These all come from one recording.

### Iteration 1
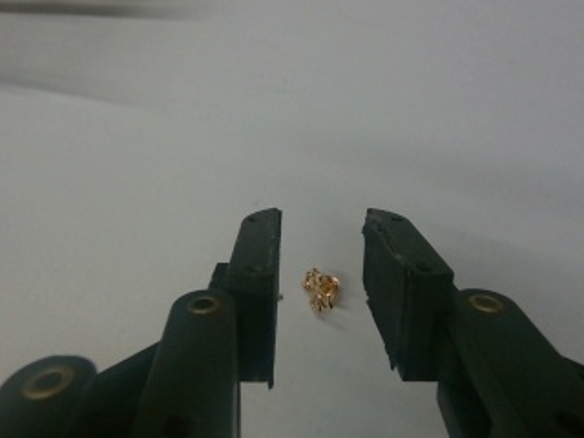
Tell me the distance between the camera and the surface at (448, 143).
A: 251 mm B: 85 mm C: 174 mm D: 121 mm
C

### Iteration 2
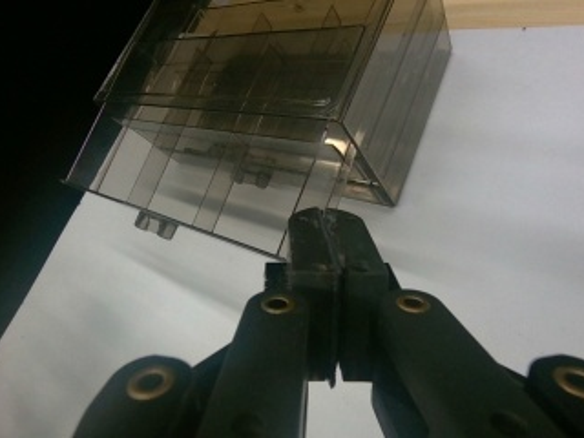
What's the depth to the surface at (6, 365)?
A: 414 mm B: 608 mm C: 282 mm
A

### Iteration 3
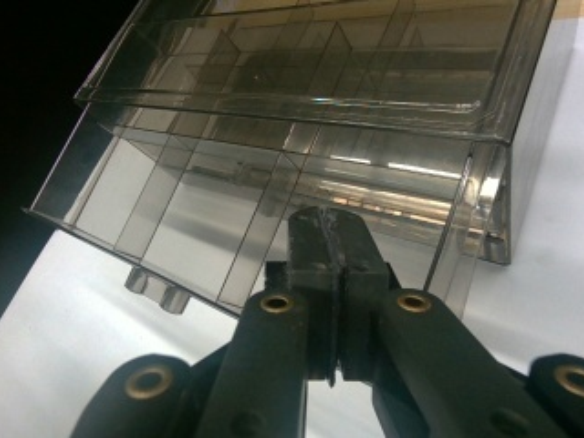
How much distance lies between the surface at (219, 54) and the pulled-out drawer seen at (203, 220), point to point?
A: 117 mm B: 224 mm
A
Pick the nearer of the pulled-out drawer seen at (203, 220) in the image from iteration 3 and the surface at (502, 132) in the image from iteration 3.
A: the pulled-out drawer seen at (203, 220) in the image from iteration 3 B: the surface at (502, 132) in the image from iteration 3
B
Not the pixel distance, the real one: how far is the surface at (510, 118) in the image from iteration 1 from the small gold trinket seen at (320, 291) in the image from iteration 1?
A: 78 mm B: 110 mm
B
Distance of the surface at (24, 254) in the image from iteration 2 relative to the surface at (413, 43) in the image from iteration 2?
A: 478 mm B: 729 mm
A
